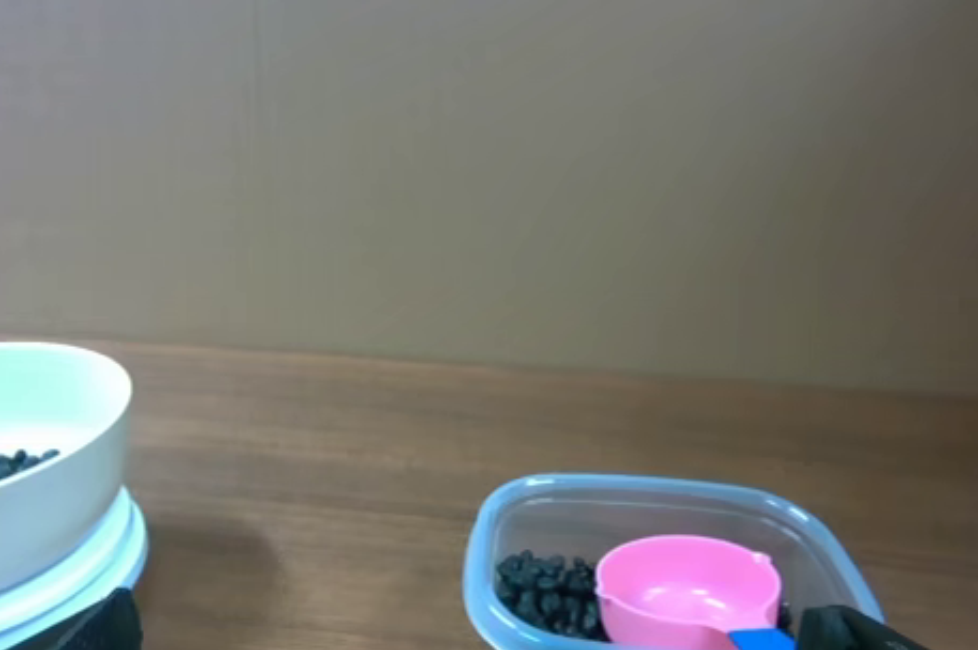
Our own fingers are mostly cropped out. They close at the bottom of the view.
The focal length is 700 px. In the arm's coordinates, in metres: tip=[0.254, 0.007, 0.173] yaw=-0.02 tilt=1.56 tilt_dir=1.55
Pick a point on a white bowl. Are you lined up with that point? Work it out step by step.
White bowl: pixel (3, 396)
Spot straight below the gripper: below the picture
Error right in the picture ≈ -0.262 m
Error up in the picture ≈ 0.268 m
Picture right, in the arm's axes = (cos(yaw), sin(yaw)) = (cos(-0.02), sin(-0.02)) = (1.000, -0.020)
Picture up, in the arm's axes = (-sin(yaw), cos(yaw)) = (0.020, 1.000)
Move = error right × picture right + error up × picture up = -0.262 × (1.000, -0.020) + 0.268 × (0.020, 1.000) = (-0.257, 0.273) m
New position = tip + move = (0.254, 0.007) + (-0.257, 0.273) = (-0.003, 0.280) m
Distance to move = √((-0.257)² + 0.273²) = 0.375 m
Lined up (within 0.02 m)? 0.375 ≥ 0.02, so no
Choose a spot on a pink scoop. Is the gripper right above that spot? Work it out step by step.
Pink scoop: pixel (688, 589)
Spot straight below the gripper: below the picture
Error right in the picture ≈ 0.099 m
Error up in the picture ≈ 0.173 m
Picture right, in the arm's axes = (cos(yaw), sin(yaw)) = (cos(-0.02), sin(-0.02)) = (1.000, -0.020)
Picture up, in the arm's axes = (-sin(yaw), cos(yaw)) = (0.020, 1.000)
Move = error right × picture right + error up × picture up = 0.099 × (1.000, -0.020) + 0.173 × (0.020, 1.000) = (0.102, 0.171) m
New position = tip + move = (0.254, 0.007) + (0.102, 0.171) = (0.356, 0.178) m
Distance to move = √(0.102² + 0.171²) = 0.199 m
Lined up (within 0.02 m)? 0.199 ≥ 0.02, so no
